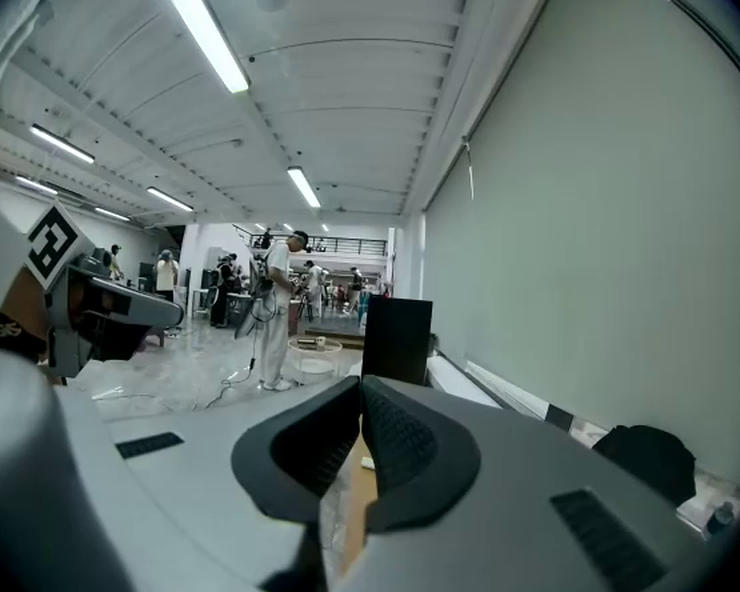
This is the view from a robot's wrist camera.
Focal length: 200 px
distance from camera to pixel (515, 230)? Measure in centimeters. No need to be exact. 98 centimeters.
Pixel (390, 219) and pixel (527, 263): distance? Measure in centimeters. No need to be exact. 374 centimeters.
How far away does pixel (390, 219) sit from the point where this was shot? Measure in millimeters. 4280 millimeters.
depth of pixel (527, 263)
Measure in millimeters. 894 millimeters.
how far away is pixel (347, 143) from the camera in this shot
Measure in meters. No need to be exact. 2.08 meters.
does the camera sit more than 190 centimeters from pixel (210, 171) Yes.
